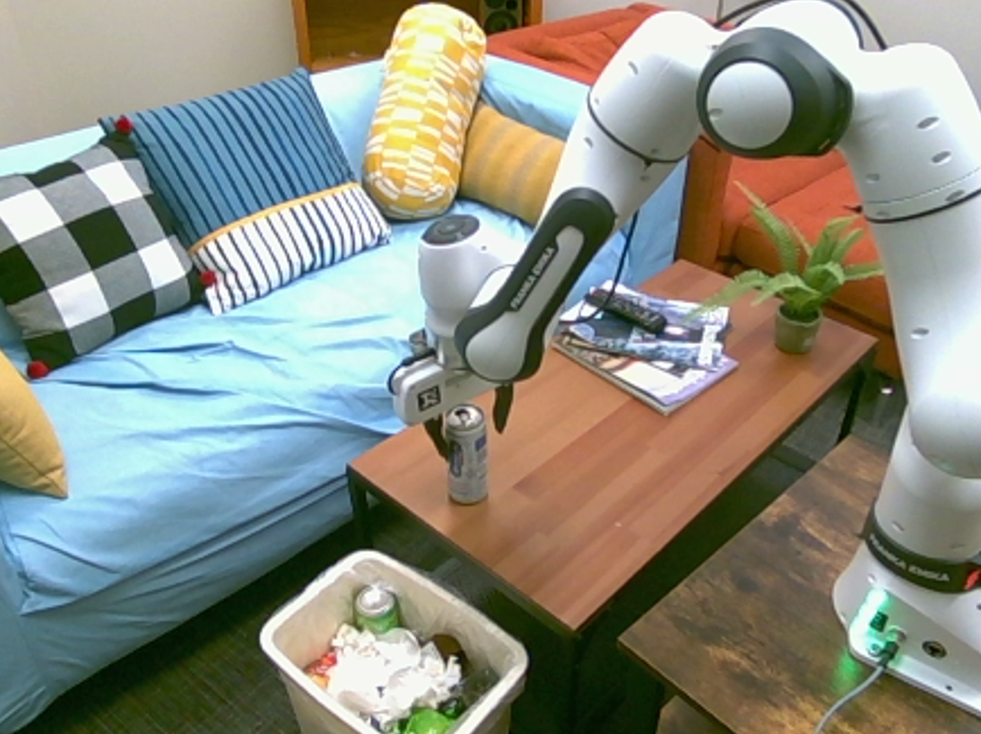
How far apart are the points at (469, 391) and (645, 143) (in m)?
0.448
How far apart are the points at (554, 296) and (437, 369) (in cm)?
25.3
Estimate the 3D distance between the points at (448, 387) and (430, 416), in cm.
4.6
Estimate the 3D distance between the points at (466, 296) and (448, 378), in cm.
13.6
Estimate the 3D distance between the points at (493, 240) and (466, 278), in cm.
5.3
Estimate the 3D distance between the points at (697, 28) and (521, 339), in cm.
34.5
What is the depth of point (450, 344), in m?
1.076
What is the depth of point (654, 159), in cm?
84.5
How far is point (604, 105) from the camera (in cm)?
82.9
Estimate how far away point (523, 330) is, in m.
0.934
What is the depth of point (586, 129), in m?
0.856
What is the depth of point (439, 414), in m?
1.159
